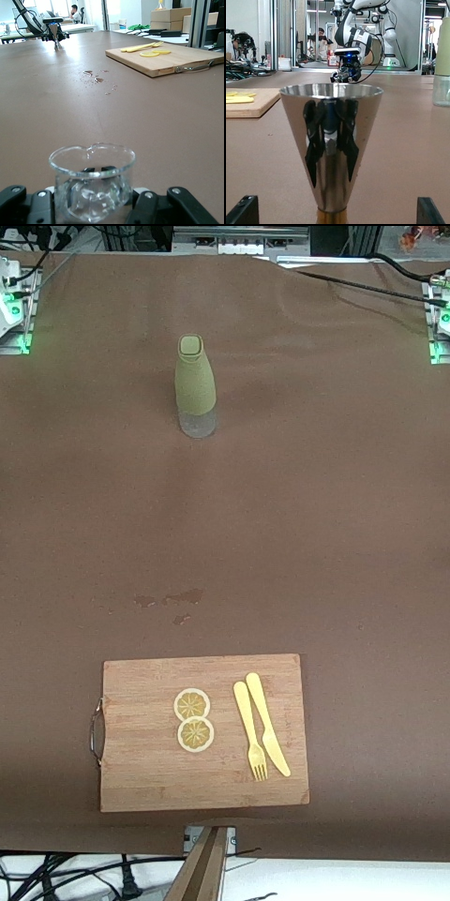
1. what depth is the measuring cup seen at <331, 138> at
Around 113mm.
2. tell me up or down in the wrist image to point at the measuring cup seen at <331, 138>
Up.
